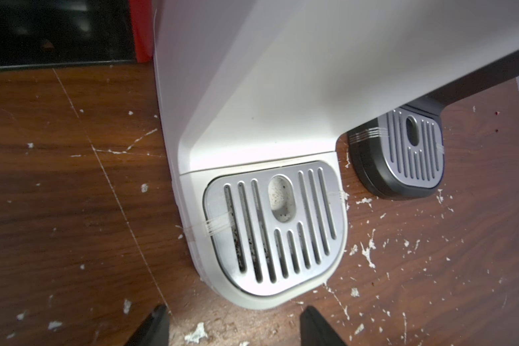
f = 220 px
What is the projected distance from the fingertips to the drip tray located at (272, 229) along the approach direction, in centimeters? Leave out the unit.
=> 4.9
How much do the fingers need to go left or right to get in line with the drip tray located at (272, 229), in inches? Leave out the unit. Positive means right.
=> 1.0
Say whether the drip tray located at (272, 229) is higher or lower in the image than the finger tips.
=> higher
